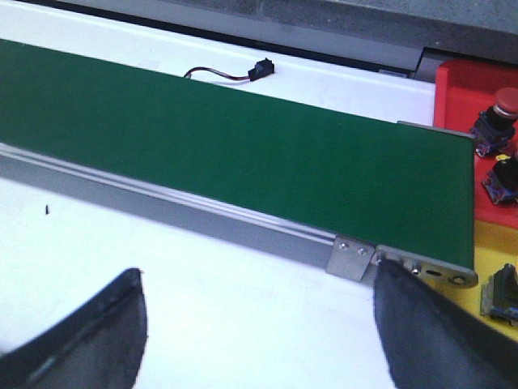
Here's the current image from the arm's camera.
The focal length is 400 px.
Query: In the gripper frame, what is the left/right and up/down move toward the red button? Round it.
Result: Shift it 26cm to the right and 1cm up.
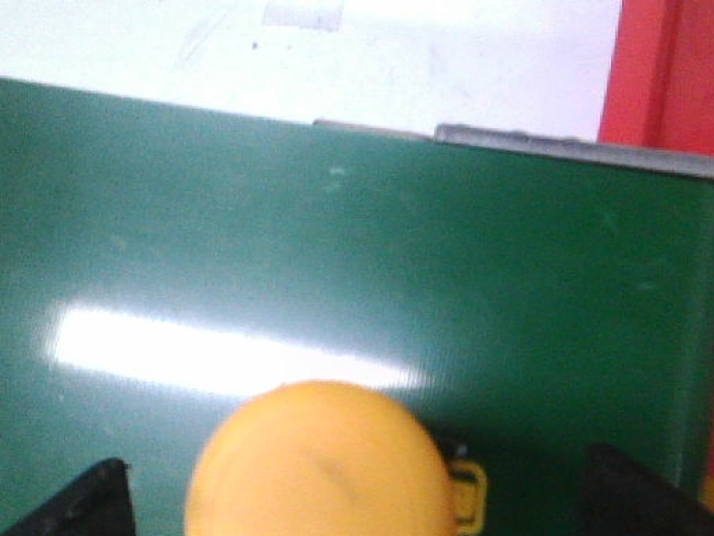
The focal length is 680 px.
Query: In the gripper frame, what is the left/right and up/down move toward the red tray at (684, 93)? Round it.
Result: Shift it 11cm to the right and 6cm up.
